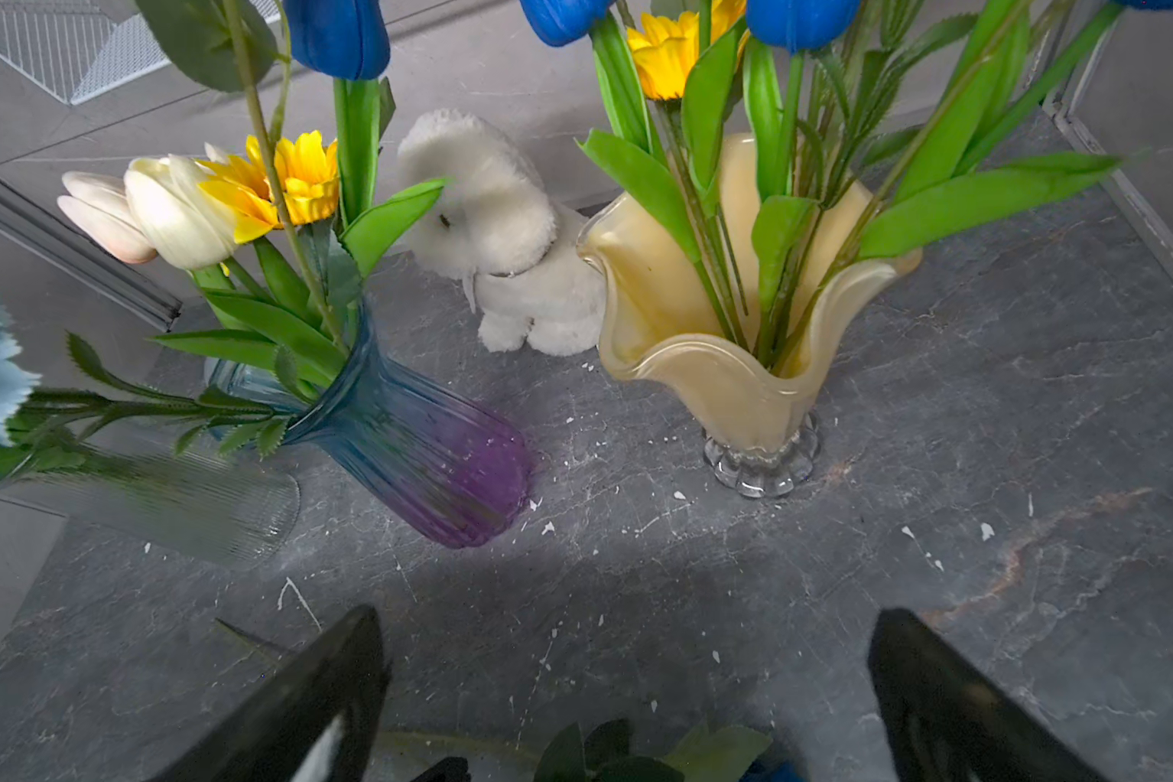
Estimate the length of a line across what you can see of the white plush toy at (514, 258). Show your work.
True span: about 22.1 cm
Opposite edges: (412, 128), (586, 349)
Apparent span = sqrt((586 - 412)^2 + (349 - 128)^2) = 281 px
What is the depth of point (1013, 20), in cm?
14.4
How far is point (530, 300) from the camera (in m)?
0.441
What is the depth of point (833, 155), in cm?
20.5
